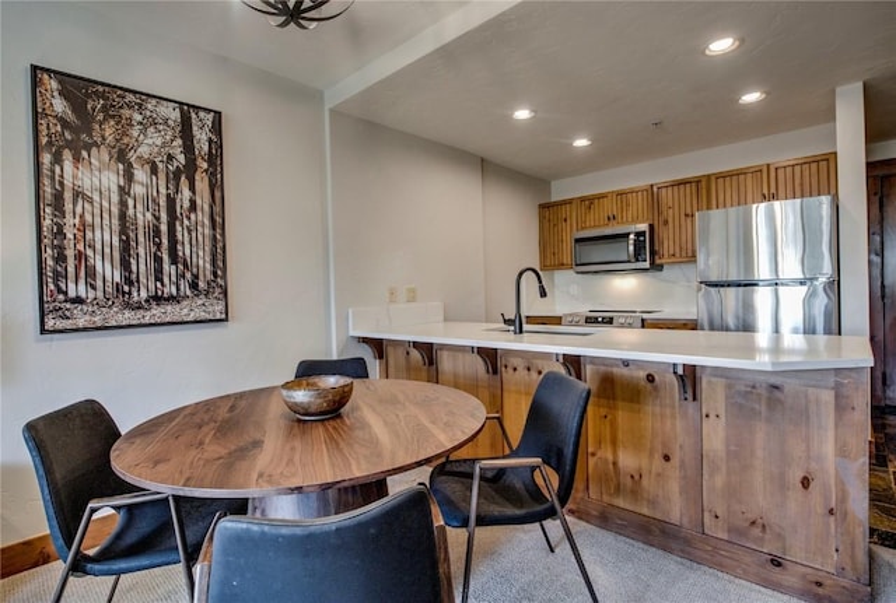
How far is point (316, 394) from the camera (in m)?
1.508
